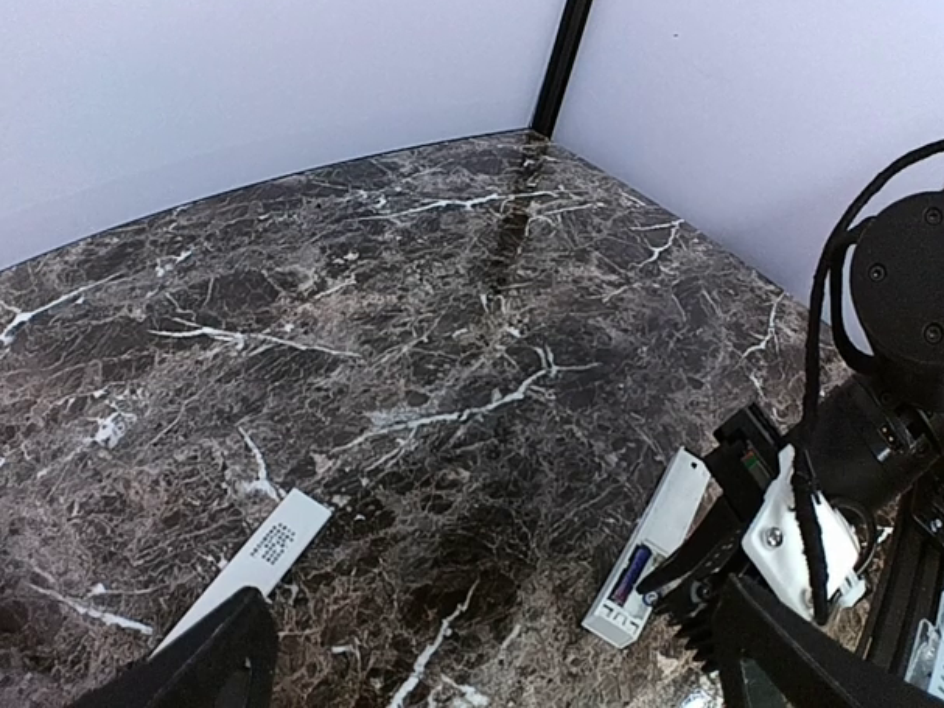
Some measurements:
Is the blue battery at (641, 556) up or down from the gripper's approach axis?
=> It's down.
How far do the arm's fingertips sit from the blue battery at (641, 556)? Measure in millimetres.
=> It measures 232 millimetres.
